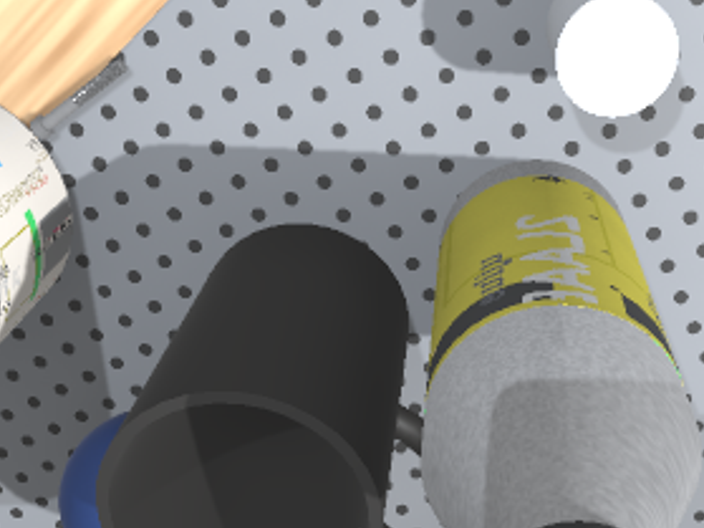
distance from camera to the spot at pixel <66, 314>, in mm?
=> It's 333 mm away.
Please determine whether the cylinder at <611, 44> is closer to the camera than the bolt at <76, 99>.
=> yes
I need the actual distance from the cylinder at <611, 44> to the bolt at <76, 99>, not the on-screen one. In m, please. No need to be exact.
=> Approximately 0.15 m.
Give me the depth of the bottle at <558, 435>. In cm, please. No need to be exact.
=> Looks like 18 cm.
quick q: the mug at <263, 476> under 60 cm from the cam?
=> yes
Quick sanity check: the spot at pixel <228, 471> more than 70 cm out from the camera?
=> no
